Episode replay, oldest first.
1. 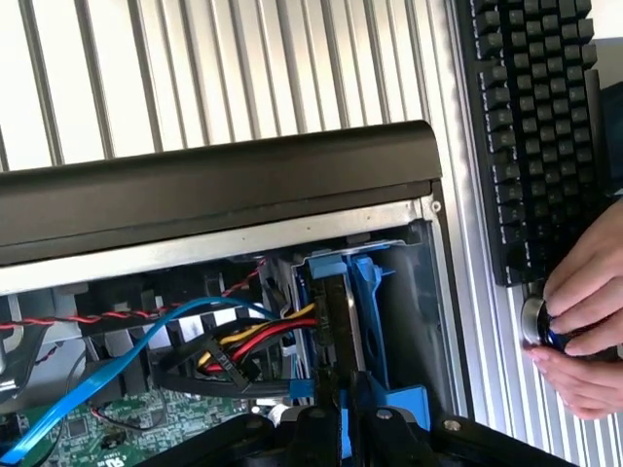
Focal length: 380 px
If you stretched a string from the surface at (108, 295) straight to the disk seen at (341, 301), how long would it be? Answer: about 132 mm
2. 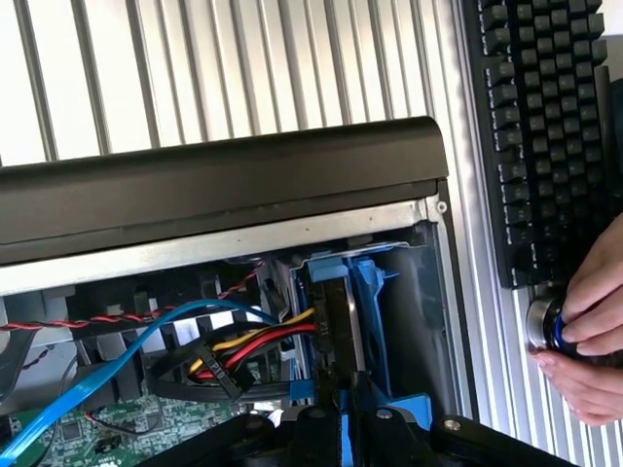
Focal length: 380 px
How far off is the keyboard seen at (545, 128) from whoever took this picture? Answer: about 336 mm
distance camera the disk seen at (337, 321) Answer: about 180 mm
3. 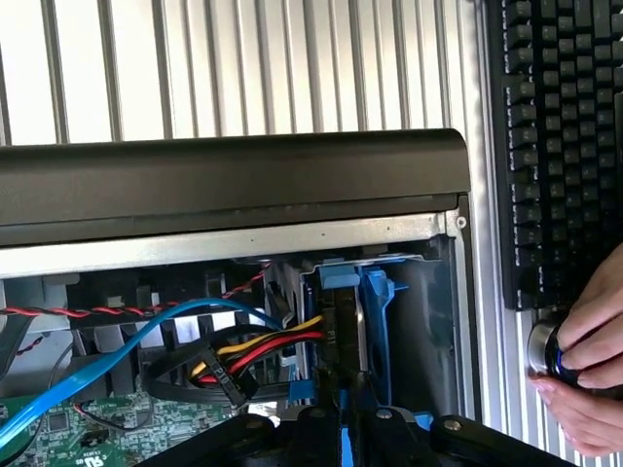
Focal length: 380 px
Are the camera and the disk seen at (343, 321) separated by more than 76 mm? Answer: yep
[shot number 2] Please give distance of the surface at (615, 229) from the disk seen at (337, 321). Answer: about 258 mm
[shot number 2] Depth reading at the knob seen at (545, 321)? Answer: about 354 mm
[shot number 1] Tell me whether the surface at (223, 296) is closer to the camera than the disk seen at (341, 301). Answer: nope
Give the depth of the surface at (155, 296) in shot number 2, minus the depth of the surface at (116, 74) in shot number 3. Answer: -88 mm
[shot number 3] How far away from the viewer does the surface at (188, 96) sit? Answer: about 307 mm
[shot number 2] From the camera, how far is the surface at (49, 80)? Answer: about 294 mm
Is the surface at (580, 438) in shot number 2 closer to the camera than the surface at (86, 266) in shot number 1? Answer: nope
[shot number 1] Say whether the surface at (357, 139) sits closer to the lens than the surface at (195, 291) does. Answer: yep
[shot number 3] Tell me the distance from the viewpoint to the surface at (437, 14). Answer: about 343 mm
